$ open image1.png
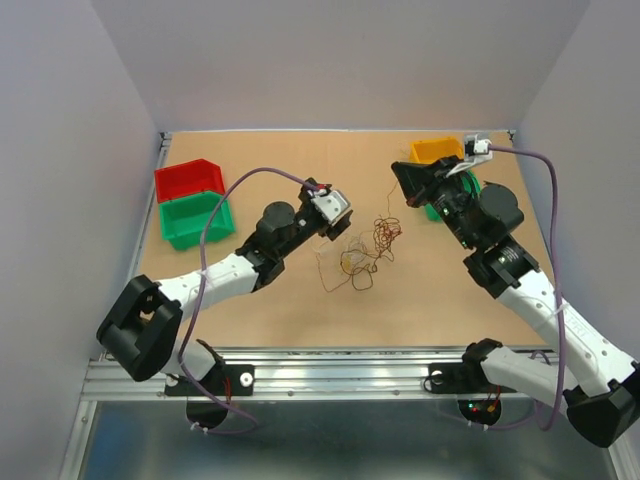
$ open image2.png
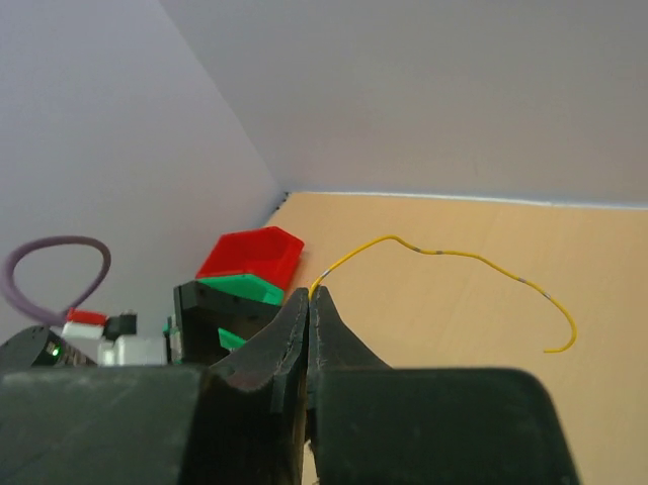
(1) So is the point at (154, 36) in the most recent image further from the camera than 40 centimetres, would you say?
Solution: yes
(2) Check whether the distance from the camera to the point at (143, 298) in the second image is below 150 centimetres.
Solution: yes
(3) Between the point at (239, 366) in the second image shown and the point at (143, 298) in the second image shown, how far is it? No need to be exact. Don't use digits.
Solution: seventy-nine centimetres
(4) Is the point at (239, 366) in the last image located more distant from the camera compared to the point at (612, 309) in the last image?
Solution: no
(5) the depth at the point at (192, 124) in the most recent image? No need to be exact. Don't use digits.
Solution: eighty-two centimetres
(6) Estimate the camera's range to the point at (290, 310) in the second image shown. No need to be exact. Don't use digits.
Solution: twelve centimetres
